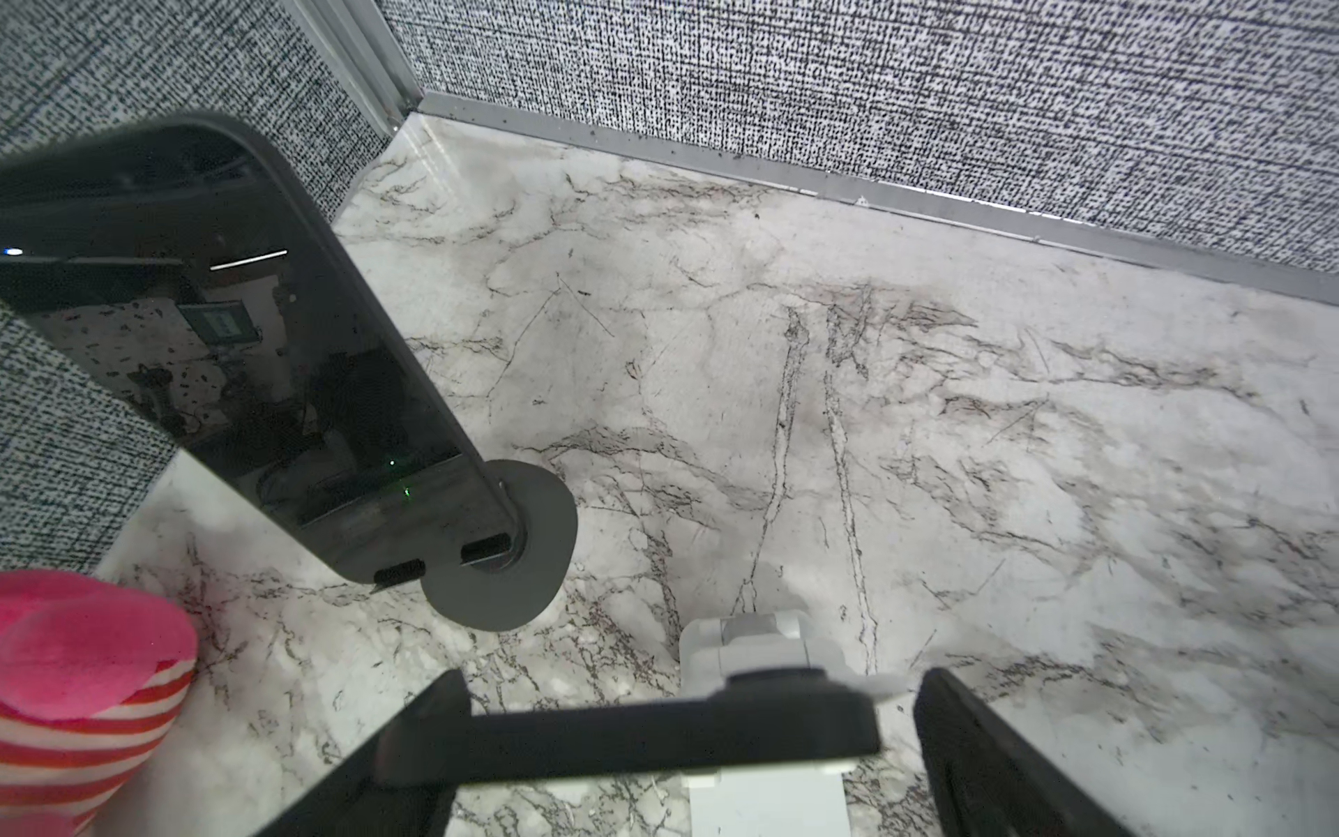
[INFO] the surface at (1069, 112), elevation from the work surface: 4 cm
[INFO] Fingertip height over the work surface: 14 cm
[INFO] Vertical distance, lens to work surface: 25 cm
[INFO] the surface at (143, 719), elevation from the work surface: 4 cm
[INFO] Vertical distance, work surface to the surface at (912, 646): 0 cm
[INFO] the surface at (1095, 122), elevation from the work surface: 4 cm
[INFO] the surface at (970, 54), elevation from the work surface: 6 cm
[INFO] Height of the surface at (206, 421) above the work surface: 13 cm
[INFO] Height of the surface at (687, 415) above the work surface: 0 cm
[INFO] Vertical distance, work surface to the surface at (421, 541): 7 cm
